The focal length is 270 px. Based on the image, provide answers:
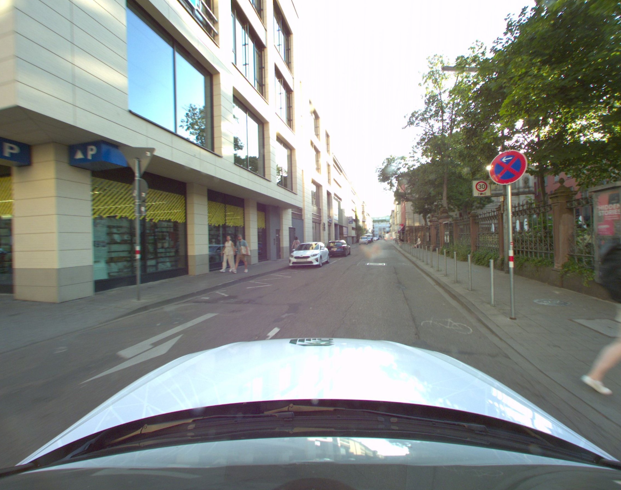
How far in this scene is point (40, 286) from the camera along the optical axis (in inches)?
257

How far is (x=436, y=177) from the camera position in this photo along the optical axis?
2609 cm

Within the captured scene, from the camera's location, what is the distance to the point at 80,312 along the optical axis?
560 centimetres

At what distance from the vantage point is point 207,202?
11778mm

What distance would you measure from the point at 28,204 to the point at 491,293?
11.6m

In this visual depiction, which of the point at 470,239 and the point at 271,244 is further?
the point at 271,244

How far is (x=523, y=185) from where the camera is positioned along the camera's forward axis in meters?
44.7

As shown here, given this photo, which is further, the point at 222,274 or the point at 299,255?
the point at 299,255

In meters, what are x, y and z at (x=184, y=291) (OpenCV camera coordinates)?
(-3.69, 1.32, 7.77)

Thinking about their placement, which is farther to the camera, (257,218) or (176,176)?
(257,218)

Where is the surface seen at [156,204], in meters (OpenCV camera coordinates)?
(-5.55, -1.44, 9.50)

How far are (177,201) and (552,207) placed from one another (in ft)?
40.6

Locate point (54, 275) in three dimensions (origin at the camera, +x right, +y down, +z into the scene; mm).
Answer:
(-6115, 718, 6332)

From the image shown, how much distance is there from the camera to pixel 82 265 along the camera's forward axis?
6.79 meters

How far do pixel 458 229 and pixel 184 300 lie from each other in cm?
1598

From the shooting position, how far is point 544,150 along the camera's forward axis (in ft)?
21.1

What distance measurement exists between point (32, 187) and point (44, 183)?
0.43m

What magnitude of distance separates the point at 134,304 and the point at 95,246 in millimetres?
2502

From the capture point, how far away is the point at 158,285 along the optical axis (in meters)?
8.69

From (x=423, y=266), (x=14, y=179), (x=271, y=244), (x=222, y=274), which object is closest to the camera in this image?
(x=14, y=179)

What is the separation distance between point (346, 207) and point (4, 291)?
5298cm

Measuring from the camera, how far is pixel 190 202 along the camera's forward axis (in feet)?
36.2

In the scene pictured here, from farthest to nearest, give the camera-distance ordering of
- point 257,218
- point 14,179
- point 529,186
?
point 529,186
point 257,218
point 14,179
